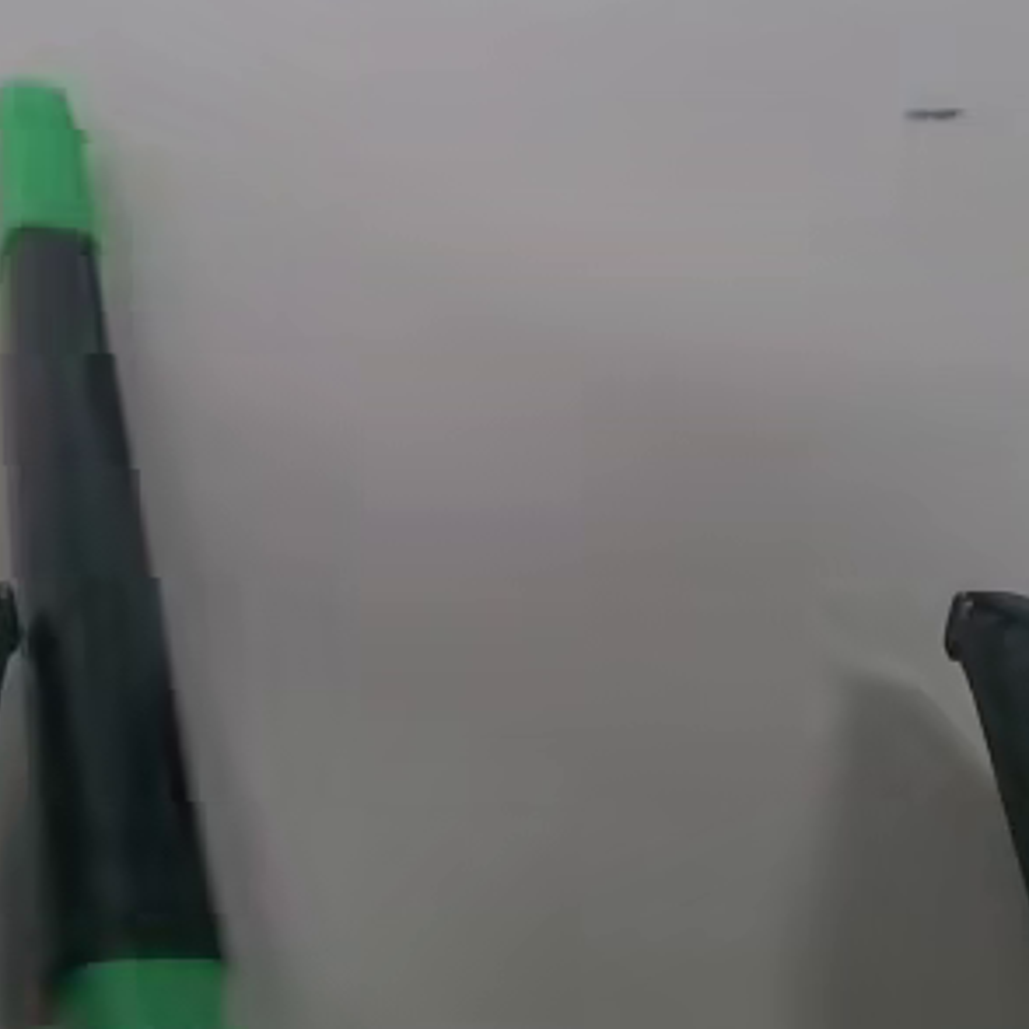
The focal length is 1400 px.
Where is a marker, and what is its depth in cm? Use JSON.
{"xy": [138, 1002], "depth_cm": 8.8}
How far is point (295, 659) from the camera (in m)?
0.111
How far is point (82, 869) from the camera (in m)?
0.094
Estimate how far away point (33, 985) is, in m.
0.097
